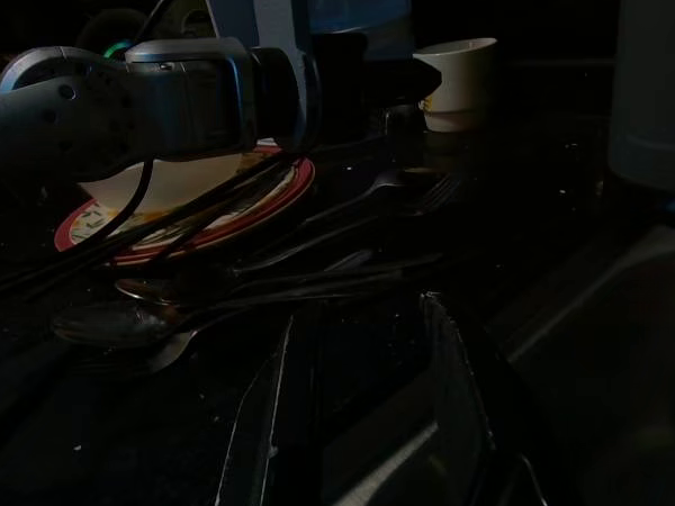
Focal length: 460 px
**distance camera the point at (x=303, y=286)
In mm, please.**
265 mm

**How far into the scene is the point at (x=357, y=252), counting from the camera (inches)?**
11.4 in

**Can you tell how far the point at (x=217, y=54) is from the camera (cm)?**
21.6 cm

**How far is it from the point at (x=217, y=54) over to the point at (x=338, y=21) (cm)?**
32.8 cm

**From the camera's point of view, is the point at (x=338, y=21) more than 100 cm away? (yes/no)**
no

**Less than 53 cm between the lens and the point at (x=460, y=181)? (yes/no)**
yes

